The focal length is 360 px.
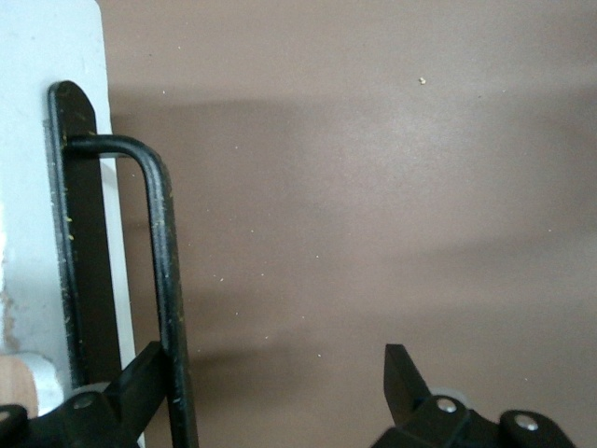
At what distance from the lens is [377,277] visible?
296 millimetres

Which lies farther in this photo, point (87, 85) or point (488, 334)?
point (488, 334)

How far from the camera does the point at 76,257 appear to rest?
145mm

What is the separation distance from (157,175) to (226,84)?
18.0cm

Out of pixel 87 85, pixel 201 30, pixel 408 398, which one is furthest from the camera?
pixel 201 30

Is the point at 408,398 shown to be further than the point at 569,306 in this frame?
No

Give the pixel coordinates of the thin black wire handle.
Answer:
(159, 270)

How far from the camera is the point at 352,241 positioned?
0.965 feet

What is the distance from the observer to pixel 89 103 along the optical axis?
6.36 inches

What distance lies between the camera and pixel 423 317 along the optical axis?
29.8 cm

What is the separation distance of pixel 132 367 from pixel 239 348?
0.173 metres

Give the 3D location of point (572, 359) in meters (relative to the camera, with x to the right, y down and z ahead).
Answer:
(0.230, 0.112, 0.305)

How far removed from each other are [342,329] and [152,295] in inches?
6.13

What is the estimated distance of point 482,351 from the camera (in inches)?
11.87

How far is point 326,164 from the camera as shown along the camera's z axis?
0.292 m

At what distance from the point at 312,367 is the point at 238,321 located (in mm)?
72

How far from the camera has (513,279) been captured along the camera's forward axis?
30.1 cm

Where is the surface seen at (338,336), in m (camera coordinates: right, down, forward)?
(0.030, 0.089, 0.296)
